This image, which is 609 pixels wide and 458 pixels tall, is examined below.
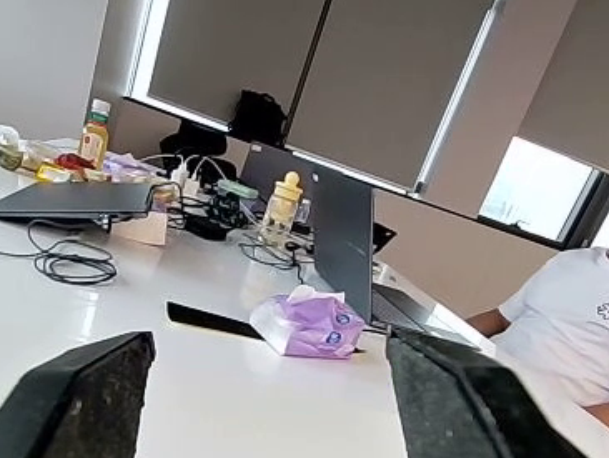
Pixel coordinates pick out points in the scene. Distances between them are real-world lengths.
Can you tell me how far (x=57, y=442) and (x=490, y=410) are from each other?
2.16 inches

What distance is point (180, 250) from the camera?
0.921 meters

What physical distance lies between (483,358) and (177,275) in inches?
28.89

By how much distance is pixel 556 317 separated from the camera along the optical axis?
126.2 cm

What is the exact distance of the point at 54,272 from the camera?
59.6 centimetres

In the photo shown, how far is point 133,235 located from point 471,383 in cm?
86.4

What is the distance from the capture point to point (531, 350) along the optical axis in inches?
49.68

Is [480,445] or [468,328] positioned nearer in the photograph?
[480,445]

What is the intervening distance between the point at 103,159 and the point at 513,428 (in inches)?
51.16

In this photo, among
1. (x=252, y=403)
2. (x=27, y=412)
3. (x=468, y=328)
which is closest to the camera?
(x=27, y=412)

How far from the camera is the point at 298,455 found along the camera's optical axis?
40.4 centimetres

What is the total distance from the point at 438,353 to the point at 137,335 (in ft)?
0.179

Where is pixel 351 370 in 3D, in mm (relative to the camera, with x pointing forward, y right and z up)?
(642, 62, -183)

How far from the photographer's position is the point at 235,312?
70.2 cm

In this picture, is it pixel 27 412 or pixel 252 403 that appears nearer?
pixel 27 412

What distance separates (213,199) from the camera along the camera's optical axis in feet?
4.500

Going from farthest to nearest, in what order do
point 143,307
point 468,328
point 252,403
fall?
point 468,328 → point 143,307 → point 252,403

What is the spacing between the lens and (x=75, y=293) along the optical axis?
0.559m

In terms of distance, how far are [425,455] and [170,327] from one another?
0.524 metres

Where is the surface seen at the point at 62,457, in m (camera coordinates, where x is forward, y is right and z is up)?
(0.057, -0.030, -0.028)

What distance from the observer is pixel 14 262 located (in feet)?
1.914

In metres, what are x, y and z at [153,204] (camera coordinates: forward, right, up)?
(0.928, -0.278, 0.046)
